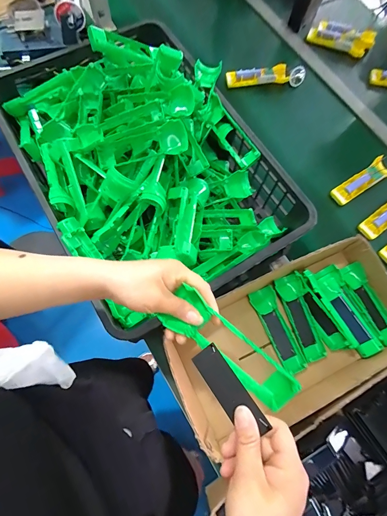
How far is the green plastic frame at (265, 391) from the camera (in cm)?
31.0
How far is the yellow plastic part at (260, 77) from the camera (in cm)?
77.0
